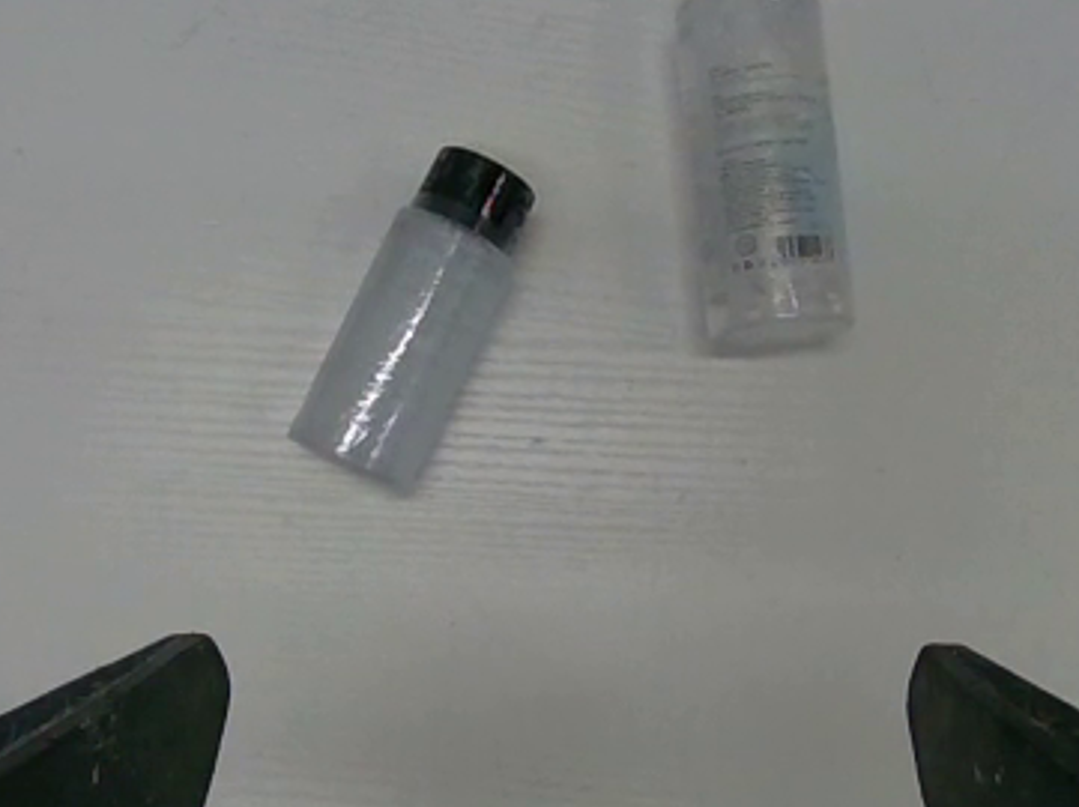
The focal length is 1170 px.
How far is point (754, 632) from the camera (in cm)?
34.3
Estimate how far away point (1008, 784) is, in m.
0.114
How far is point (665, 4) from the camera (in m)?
0.343
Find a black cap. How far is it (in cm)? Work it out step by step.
Location: (473, 192)
Edges: (429, 170), (525, 218)
Span in pixels = √((525 − 429)² + (218 − 170)²) = 107 px
Actual span ≈ 2.8 cm
Distance = focal length × actual span / span in pixels = 1170 × 2.8 / 107 = 30.6 cm
